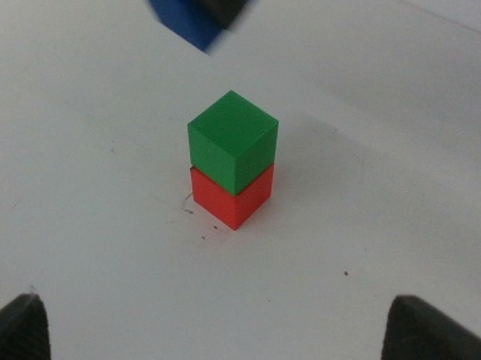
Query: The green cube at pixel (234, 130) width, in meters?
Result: Best guess: 0.07 m.
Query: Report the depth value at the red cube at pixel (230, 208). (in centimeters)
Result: Close to 46 cm.
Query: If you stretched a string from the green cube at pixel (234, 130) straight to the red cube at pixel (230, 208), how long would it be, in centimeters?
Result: That's roughly 8 cm.
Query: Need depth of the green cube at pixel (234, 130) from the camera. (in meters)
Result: About 0.41 m.
